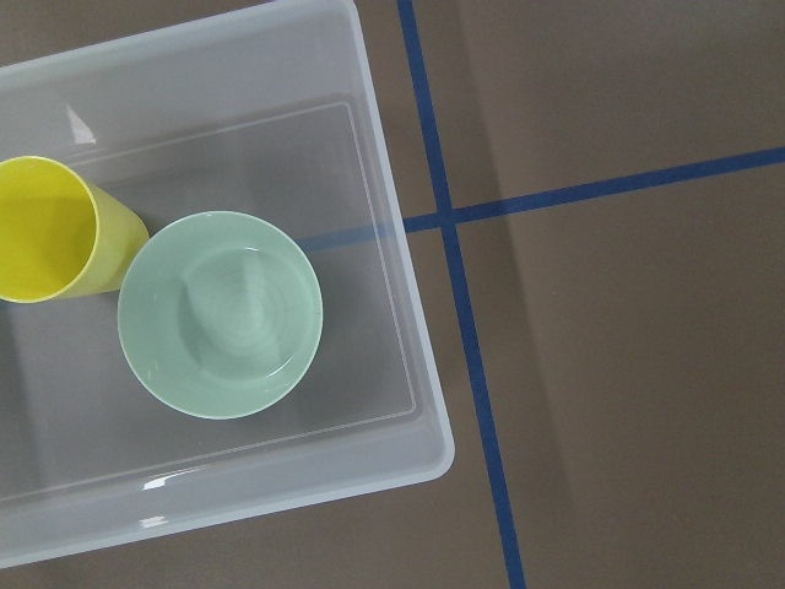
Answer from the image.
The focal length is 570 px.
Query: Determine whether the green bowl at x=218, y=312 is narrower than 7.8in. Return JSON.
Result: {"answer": true}
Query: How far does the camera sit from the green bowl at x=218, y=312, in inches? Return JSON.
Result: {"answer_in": 15}
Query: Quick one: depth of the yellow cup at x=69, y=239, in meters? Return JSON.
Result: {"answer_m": 0.36}
